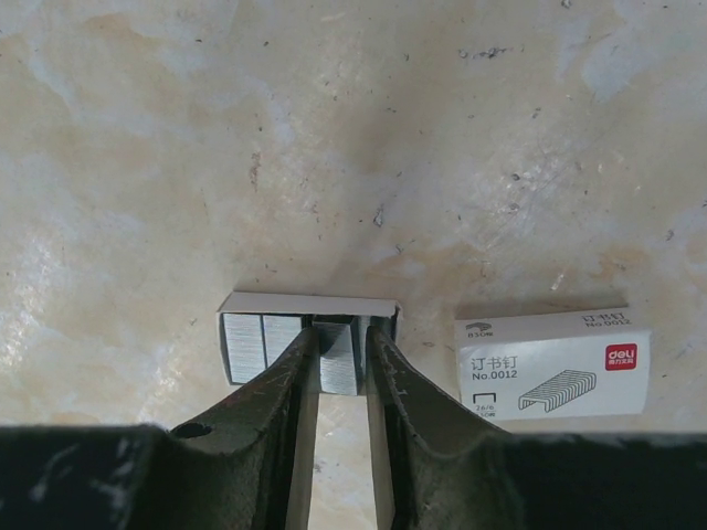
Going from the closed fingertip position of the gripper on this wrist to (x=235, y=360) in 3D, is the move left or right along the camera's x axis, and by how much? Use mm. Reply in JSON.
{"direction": "left", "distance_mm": 35}

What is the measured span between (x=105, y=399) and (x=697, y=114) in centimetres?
21.8

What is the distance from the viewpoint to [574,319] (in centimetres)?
14.3

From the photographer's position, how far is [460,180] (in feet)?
0.45

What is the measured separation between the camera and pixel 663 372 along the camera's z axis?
15.5cm

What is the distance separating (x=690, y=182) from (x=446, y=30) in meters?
0.08

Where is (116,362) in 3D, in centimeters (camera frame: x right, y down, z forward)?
(-8.9, 3.7, 17.8)

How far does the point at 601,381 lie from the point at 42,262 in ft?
0.61

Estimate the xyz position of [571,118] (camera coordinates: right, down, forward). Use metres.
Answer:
(0.058, -0.039, 0.126)

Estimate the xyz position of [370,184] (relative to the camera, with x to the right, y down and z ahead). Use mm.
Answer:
(5, -23, 139)

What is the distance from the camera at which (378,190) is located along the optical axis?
0.458ft

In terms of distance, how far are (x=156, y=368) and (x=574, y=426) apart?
0.505 ft

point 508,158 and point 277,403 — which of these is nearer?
point 277,403

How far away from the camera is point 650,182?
0.428 ft

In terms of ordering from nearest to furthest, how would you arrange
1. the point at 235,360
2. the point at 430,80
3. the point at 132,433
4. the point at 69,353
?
the point at 132,433 < the point at 430,80 < the point at 235,360 < the point at 69,353

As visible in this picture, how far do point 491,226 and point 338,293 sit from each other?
0.05 m

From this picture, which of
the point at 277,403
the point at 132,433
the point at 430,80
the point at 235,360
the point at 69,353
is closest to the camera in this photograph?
the point at 132,433

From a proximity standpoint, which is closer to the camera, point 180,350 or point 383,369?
point 383,369

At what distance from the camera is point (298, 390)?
0.09 metres

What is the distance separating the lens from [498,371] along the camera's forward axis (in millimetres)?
142

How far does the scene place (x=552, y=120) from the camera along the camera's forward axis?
127mm

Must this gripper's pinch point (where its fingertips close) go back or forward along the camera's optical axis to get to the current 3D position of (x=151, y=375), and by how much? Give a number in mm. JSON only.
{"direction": "forward", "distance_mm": 30}

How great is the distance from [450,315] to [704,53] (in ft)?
0.31

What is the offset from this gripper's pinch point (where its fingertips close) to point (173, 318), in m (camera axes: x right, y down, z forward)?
(-0.059, -0.003, 0.018)

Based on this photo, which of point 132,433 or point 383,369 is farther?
point 383,369

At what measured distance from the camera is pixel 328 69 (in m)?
0.13

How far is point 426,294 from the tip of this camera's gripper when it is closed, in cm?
3.0
